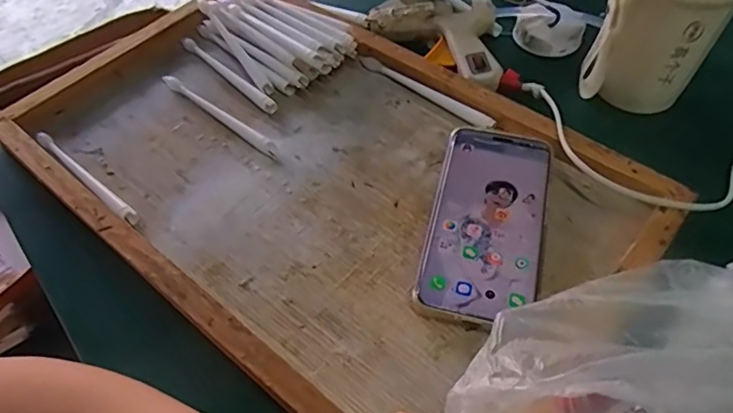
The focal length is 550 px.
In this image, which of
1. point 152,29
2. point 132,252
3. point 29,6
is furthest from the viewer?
point 29,6

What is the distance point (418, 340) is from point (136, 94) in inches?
13.45

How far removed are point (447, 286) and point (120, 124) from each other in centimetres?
32.0

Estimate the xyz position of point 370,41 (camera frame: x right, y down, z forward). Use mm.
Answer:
(4, -154, 520)

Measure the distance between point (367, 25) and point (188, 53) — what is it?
0.577 ft

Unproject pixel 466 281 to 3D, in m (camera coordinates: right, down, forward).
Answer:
(0.066, 0.050, 0.364)

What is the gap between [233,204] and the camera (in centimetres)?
41.8

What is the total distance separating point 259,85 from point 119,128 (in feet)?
0.421

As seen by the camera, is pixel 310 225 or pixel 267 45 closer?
pixel 310 225

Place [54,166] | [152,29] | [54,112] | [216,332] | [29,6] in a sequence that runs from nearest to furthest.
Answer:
1. [216,332]
2. [54,166]
3. [54,112]
4. [152,29]
5. [29,6]

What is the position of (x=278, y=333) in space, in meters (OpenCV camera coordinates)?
(-0.057, 0.082, 0.354)

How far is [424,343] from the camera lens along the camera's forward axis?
0.350 metres

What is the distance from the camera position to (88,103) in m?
0.490

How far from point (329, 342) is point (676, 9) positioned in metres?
0.341

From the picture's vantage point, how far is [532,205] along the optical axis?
401mm

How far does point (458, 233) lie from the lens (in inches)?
15.19

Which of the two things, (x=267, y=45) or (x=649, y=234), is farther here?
(x=267, y=45)

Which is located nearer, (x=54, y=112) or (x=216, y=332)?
(x=216, y=332)

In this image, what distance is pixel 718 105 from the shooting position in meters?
0.490

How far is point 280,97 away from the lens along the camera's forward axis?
0.492 m

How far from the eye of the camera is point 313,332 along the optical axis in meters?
0.356

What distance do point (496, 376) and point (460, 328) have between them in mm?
95

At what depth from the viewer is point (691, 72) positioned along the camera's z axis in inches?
17.88
